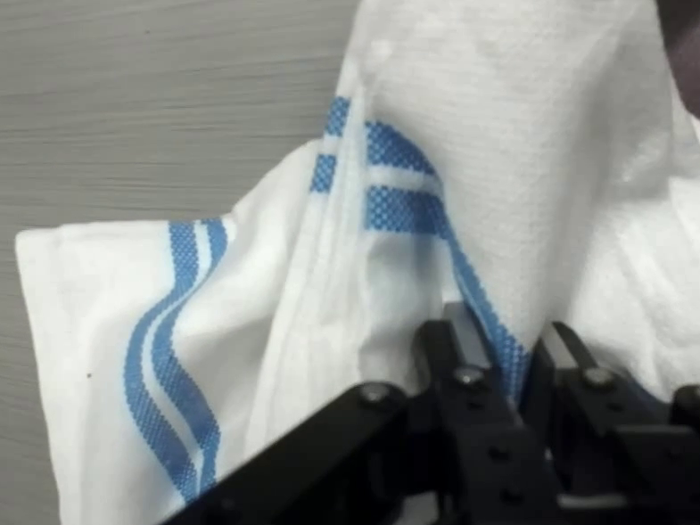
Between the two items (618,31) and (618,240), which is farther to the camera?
(618,240)

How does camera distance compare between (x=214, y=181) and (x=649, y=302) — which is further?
(x=214, y=181)

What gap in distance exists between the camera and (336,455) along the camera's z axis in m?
0.102

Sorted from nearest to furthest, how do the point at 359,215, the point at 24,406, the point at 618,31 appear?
the point at 618,31 → the point at 359,215 → the point at 24,406

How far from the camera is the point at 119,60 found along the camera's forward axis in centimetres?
29.1

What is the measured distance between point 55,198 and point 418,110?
23.5 centimetres

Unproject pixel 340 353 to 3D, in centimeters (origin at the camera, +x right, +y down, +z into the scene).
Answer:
(-0.2, 2.3, 16.5)

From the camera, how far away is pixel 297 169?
0.216 m

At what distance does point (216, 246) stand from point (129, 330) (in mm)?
45

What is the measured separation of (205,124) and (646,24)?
0.596ft

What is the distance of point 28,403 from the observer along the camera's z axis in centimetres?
34.4

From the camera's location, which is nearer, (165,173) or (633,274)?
(633,274)

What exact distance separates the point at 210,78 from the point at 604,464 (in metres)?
0.218

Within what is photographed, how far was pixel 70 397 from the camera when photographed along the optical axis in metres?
0.256

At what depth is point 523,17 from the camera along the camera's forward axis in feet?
0.438

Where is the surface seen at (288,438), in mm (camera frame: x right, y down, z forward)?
(-10, 29, 107)

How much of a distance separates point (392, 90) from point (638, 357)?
89mm

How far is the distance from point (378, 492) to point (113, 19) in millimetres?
251

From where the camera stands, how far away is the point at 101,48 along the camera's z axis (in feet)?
0.969

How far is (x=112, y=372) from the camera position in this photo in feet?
0.801

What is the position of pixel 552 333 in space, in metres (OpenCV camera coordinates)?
(0.047, 0.016, 0.149)

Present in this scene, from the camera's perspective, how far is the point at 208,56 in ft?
0.878

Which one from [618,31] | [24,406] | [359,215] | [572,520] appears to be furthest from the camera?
[24,406]
